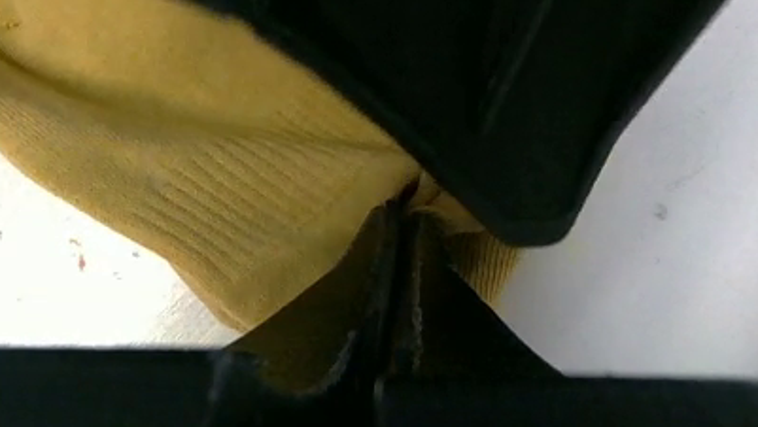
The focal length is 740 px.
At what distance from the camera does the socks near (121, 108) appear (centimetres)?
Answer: 15.2
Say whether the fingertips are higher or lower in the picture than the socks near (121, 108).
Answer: lower
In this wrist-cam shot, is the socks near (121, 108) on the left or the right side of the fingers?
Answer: left
